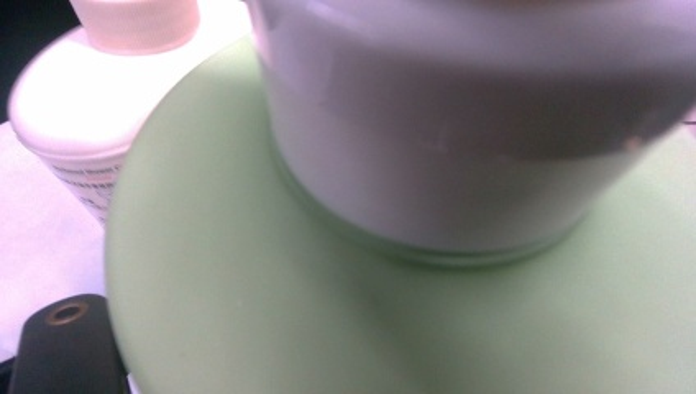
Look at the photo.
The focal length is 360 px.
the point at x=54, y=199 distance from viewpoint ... 297 mm
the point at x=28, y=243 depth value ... 272 mm
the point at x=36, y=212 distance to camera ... 289 mm
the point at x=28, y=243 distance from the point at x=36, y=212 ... 30 mm
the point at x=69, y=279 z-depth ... 257 mm
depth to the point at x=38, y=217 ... 286 mm
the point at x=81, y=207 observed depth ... 293 mm
